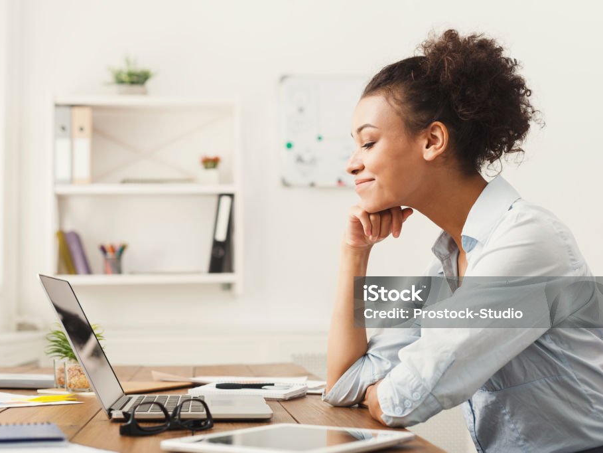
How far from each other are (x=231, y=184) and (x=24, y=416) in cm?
206

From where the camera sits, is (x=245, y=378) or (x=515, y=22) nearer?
(x=245, y=378)

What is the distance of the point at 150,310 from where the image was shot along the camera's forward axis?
3026 millimetres

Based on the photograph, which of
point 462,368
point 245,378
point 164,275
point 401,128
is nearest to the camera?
point 462,368

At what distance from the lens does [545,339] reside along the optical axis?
1.10 metres

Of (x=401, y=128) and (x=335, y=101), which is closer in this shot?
(x=401, y=128)

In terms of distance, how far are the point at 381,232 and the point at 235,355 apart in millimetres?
1618

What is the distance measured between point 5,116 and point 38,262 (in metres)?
0.64

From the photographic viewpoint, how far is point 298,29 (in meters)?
3.18

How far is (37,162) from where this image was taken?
3023 mm

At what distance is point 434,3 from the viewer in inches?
128

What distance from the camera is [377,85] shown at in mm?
1321

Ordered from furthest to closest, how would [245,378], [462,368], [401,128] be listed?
[245,378]
[401,128]
[462,368]

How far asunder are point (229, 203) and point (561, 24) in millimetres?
1797

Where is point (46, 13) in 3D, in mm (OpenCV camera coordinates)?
(-1138, -950, 3063)

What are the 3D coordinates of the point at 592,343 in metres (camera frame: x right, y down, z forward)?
(0.48, 0.19, 1.15)

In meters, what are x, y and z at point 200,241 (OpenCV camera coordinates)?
(-0.45, 0.07, 3.05)

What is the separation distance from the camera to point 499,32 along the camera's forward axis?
3.24m

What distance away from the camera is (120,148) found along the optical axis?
303 cm

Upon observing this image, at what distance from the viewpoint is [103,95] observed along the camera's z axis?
2913mm

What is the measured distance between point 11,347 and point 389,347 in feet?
5.61

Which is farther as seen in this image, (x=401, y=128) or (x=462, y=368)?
(x=401, y=128)

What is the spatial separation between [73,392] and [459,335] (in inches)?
29.5
